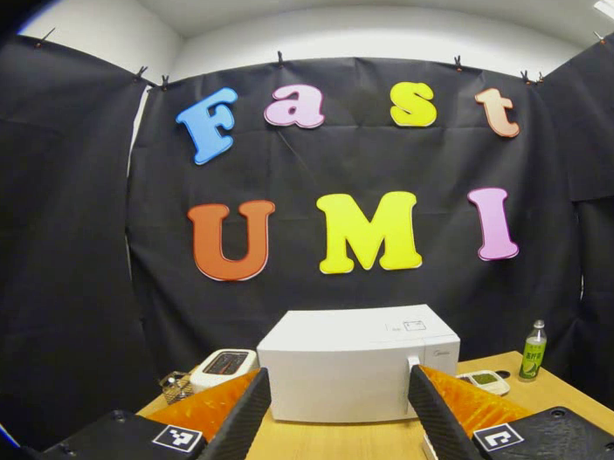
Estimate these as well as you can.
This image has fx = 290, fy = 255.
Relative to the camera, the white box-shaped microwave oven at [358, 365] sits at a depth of 45 centimetres.
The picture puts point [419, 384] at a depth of 12 centimetres.
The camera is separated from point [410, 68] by 94 centimetres.
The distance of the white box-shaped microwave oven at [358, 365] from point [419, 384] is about 38 centimetres.
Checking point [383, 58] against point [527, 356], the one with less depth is point [527, 356].
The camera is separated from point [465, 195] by 86 centimetres.
